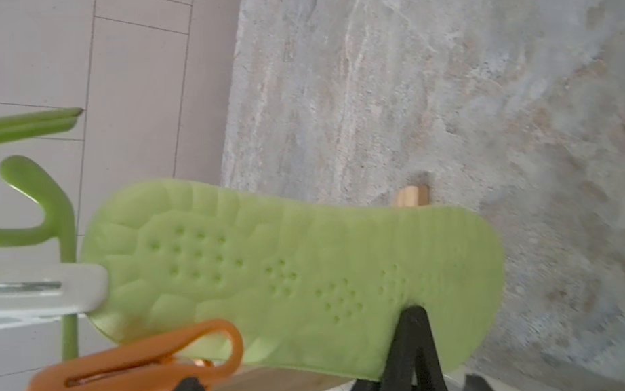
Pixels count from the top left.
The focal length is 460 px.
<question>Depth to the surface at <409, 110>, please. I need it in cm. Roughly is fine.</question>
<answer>37</answer>
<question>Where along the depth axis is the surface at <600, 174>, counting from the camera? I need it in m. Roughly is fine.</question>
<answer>0.25</answer>
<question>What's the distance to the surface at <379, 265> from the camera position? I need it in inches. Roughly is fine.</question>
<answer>7</answer>
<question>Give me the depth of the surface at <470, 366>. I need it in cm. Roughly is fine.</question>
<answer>33</answer>
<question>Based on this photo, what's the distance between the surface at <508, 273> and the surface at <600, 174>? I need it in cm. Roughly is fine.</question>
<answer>8</answer>
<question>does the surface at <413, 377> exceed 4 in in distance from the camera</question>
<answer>yes</answer>
